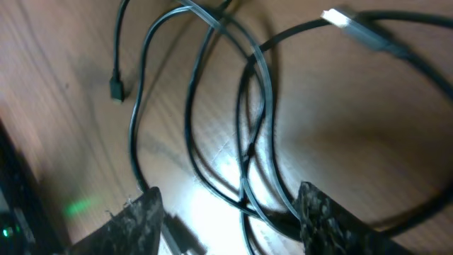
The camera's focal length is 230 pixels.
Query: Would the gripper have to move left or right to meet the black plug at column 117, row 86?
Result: left
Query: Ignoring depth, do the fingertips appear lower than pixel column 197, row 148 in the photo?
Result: yes
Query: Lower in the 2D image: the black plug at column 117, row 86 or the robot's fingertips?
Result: the robot's fingertips
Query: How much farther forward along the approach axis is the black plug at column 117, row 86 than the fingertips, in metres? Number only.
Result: 0.128
